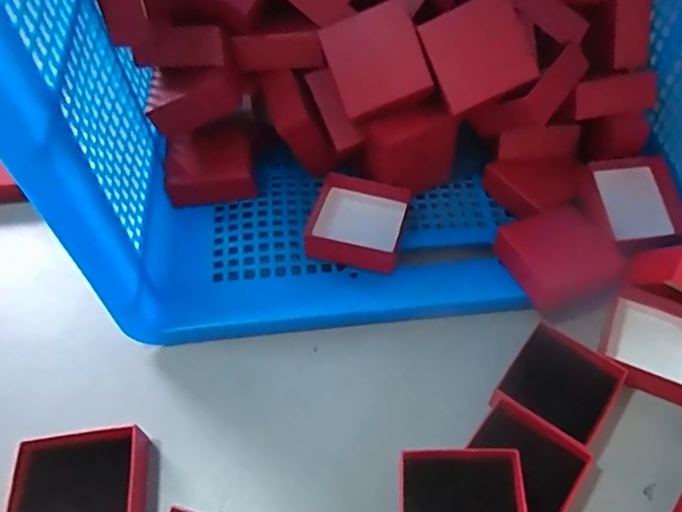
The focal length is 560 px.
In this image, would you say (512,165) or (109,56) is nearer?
(109,56)

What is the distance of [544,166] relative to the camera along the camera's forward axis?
1.953 feet

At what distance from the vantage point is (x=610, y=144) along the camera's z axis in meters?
0.563

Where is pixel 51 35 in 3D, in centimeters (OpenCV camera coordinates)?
(-18.5, -14.1, 39.6)

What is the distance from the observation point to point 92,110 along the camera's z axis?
1.500 feet

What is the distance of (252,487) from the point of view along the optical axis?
0.530 meters

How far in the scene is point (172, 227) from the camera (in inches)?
22.98

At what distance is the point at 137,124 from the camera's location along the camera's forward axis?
1.840 feet

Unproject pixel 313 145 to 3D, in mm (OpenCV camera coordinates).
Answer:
(-26, -112, 596)

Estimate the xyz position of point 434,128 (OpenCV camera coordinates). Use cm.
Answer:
(9.5, -12.6, 56.6)

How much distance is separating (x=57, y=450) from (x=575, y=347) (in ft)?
1.435

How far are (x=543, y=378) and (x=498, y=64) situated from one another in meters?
0.290

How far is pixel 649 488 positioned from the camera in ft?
1.417

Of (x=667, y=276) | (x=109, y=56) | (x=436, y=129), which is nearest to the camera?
(x=667, y=276)

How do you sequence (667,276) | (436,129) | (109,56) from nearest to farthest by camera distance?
(667,276), (109,56), (436,129)

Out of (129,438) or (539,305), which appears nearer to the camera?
(129,438)

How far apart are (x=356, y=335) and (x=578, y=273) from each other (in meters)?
0.219

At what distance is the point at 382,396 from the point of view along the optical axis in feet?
1.779

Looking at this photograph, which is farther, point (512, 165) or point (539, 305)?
point (512, 165)

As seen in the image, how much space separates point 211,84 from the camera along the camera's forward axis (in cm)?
57.3

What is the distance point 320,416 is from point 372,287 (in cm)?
13.5

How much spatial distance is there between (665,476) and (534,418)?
12.2cm

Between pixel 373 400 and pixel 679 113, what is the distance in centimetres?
41.6
